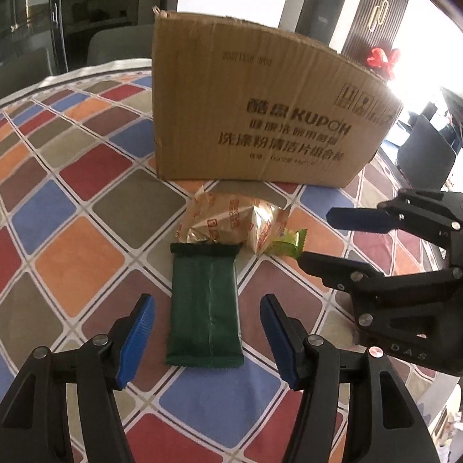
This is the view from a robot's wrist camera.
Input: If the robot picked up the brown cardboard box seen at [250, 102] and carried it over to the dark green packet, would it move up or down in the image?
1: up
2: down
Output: 2: down
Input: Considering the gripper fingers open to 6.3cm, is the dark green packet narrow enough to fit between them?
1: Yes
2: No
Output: 1: Yes
